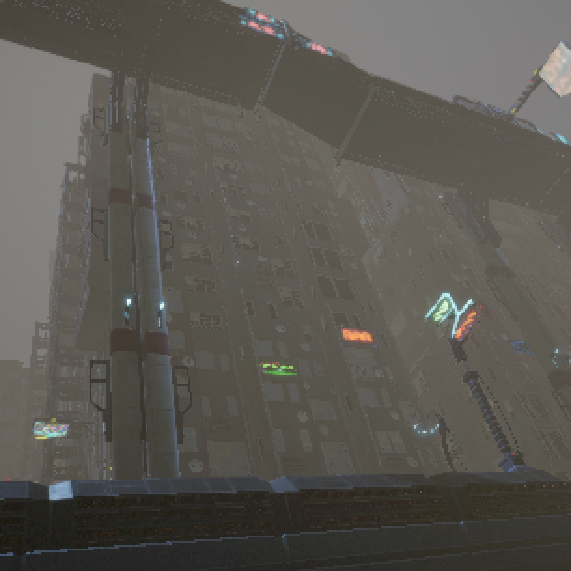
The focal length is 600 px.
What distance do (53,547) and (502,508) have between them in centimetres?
1390

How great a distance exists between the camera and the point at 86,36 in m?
34.3

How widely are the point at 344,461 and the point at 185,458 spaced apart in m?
9.48

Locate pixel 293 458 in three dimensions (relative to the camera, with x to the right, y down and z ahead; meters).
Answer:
(0.48, 8.36, 28.78)

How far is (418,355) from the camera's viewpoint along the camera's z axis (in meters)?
50.2

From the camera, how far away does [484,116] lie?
40333 mm

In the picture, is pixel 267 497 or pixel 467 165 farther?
pixel 467 165

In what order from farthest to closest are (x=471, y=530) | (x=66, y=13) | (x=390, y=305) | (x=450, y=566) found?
(x=390, y=305)
(x=66, y=13)
(x=471, y=530)
(x=450, y=566)

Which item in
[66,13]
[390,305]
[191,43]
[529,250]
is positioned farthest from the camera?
[529,250]

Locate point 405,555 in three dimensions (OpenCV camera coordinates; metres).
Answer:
(3.39, 7.51, 16.24)

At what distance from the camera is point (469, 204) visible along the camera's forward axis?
4267 centimetres

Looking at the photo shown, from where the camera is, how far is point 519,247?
195 feet

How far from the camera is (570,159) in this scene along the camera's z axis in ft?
144

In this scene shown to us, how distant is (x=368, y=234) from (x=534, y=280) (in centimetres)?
1667

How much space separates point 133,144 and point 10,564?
81.5 feet

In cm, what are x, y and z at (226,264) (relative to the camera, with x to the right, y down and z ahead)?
(-362, -137, 3845)

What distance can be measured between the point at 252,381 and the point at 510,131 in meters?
25.9

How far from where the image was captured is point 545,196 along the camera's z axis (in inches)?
1810

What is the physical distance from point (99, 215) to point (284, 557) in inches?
1315

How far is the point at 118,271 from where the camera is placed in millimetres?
26024

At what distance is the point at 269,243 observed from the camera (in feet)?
142

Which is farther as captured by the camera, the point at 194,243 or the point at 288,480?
the point at 194,243
